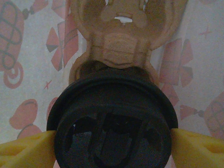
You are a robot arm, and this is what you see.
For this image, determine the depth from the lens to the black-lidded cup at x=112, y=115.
~74mm
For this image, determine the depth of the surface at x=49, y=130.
~92mm
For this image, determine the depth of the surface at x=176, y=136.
~83mm
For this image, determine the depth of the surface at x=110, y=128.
~77mm
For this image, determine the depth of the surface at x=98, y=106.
~72mm
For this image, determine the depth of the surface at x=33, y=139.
~77mm
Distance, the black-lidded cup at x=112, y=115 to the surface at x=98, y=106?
~9mm
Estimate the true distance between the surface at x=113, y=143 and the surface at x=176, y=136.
~39mm
